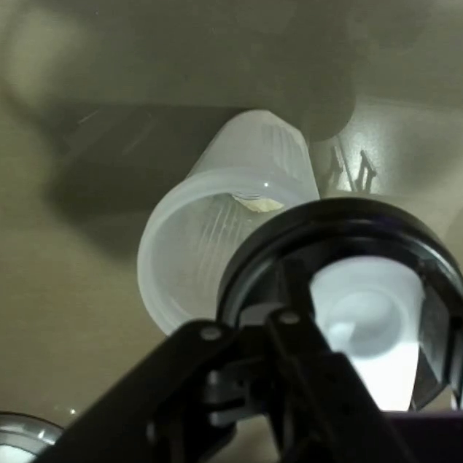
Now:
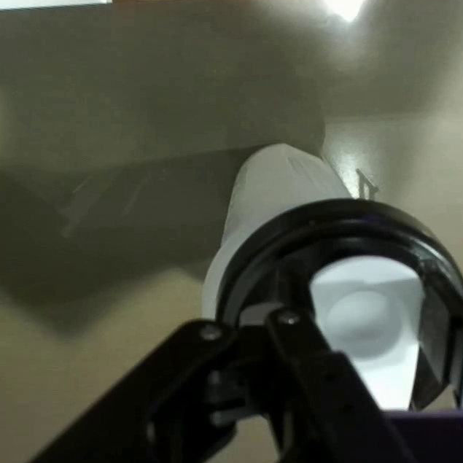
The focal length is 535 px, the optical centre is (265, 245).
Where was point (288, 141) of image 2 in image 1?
[273, 109]
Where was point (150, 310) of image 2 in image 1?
[120, 246]
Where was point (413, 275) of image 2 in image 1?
moved
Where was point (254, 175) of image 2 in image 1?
[230, 135]
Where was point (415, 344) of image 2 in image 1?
moved
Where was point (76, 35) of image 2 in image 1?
out of view
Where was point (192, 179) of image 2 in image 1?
[178, 129]
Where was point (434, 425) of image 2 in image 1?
on the gripper
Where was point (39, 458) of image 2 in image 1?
on the gripper
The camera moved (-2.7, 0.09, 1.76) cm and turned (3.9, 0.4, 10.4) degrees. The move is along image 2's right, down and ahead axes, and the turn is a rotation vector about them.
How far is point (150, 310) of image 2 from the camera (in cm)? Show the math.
Same point in image 1: (120, 246)
Lens distortion: small
Corrected for the turn = (120, 246) rotated by (-3.9, -0.4, -10.4) degrees = (121, 309)
Disparity in x = 121 − 150 = -29 px
Pixels from centre = 121 − 265 = -144 px
Depth = (focal length × move right − pixels from centre × move ahead) / disparity = (535 × (-2.7) − (-144) × 1.76) / (-29) = (-1444.5 − (-253.44)) / (-29) = -1191.06 / (-29) = 41.1 cm
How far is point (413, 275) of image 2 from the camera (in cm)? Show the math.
Same point in image 1: it moved, so can't triangulate
Estimated depth ≈ 16.7 cm
